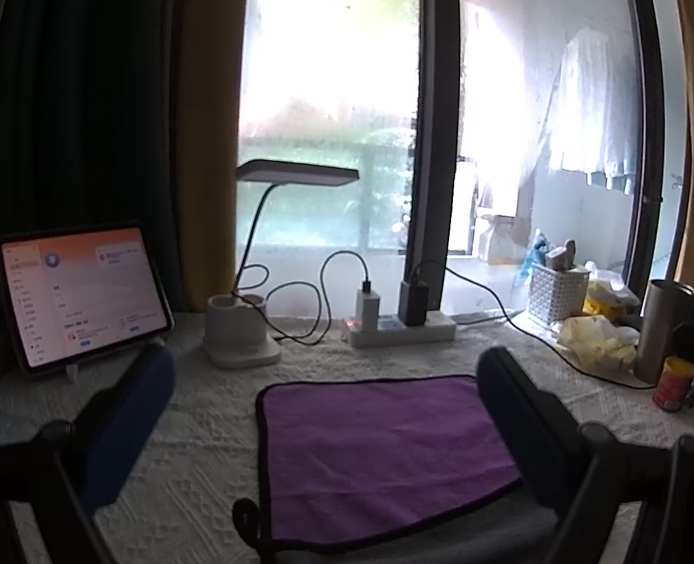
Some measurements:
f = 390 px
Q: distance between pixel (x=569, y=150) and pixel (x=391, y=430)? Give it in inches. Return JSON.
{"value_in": 34.9}

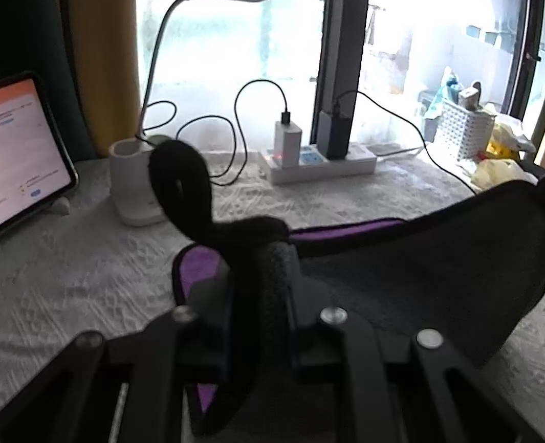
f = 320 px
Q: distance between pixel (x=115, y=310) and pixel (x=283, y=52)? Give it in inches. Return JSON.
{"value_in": 21.7}

